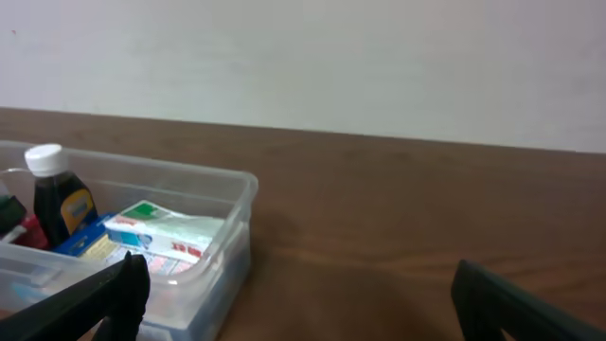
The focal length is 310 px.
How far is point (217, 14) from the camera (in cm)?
53.9
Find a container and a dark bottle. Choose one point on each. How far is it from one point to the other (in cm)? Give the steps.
Container: at (194, 189), depth ≈ 30.4 cm
Dark bottle: at (63, 204), depth ≈ 29.4 cm
Gap across the image ≈ 12.4 cm
Depth gap = 30.4 - 29.4 = 1.0 cm
Total distance = √(gap across the image² + depth gap²) = √(12.4² + 1.0²) = 12.4 cm
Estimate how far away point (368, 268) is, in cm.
31.8
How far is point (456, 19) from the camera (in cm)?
48.8
